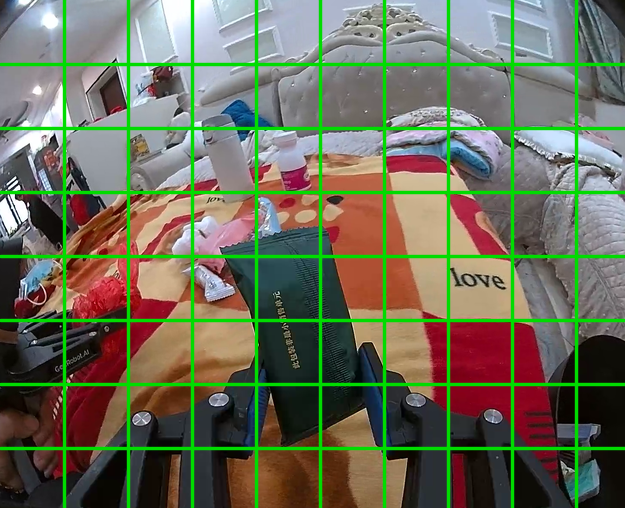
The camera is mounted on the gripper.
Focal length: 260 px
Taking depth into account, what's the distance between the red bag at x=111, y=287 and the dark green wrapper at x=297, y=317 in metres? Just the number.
0.214
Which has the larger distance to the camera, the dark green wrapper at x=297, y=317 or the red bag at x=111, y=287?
red bag
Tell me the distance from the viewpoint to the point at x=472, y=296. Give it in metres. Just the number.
0.194
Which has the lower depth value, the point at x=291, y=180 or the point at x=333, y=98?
point at x=291, y=180
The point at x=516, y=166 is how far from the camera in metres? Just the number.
0.794
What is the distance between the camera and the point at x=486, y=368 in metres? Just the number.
0.139
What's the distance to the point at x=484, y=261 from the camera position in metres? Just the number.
0.226
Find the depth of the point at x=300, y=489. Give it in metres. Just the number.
0.103
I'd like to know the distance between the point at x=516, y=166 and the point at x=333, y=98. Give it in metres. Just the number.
1.086
